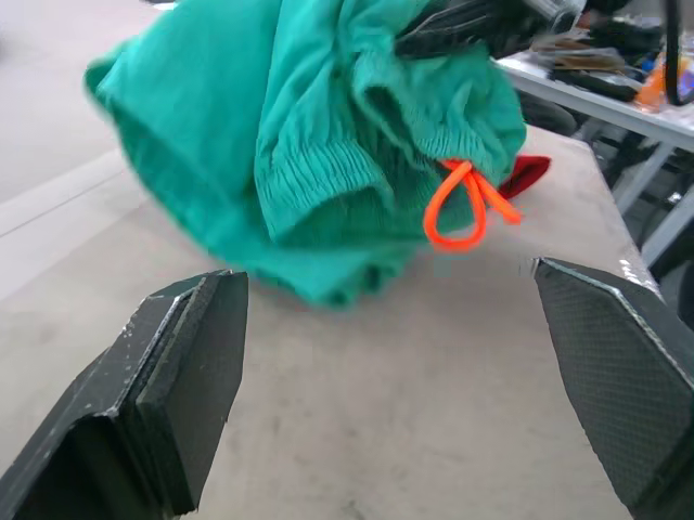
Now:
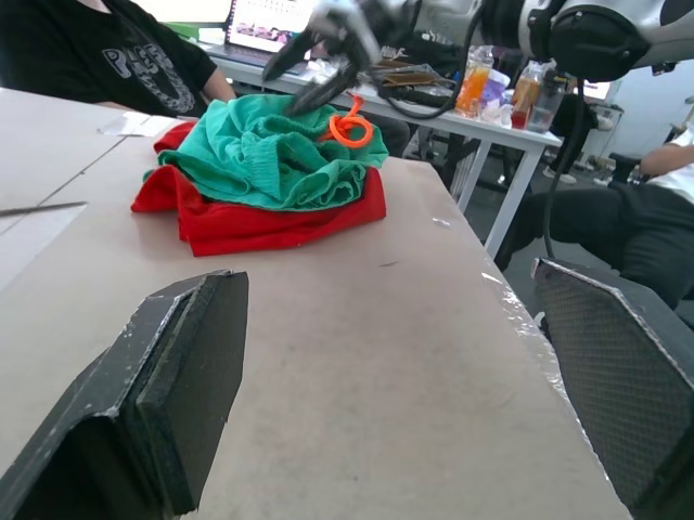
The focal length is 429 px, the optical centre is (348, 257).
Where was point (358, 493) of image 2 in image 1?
[445, 362]
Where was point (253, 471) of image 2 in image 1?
[364, 321]
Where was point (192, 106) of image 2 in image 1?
hidden
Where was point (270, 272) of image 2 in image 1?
hidden
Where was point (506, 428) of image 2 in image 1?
hidden
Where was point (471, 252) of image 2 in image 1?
[608, 227]
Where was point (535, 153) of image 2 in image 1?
out of view
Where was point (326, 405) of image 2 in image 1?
[433, 298]
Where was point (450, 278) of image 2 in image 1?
[578, 242]
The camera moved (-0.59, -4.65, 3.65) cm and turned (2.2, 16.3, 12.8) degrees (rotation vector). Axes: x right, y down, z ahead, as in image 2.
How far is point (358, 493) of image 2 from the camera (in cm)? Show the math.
In image 1: (445, 362)
Lens distortion: small
Corrected for the turn = (445, 362) rotated by (-2.2, -16.3, -12.8) degrees = (345, 366)
Shift in y = 366 − 493 = -127 px
Pixels from centre = 366 − 257 = 109 px
Depth = (focal length × move down − pixels from centre × move ahead) / shift = (429 × (-4.65) − 109 × 3.65) / (-127) = (-1994.85 − 397.85) / (-127) = -2392.7 / (-127) = 18.8 cm
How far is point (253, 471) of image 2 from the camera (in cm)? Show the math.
In image 1: (364, 321)
Lens distortion: small
Corrected for the turn = (364, 321) rotated by (-2.2, -16.3, -12.8) degrees = (257, 348)
Shift in y = 348 − 471 = -123 px
Pixels from centre = 348 − 257 = 91 px
Depth = (focal length × move down − pixels from centre × move ahead) / shift = (429 × (-4.65) − 91 × 3.65) / (-123) = (-1994.85 − 332.15) / (-123) = -2327 / (-123) = 18.9 cm
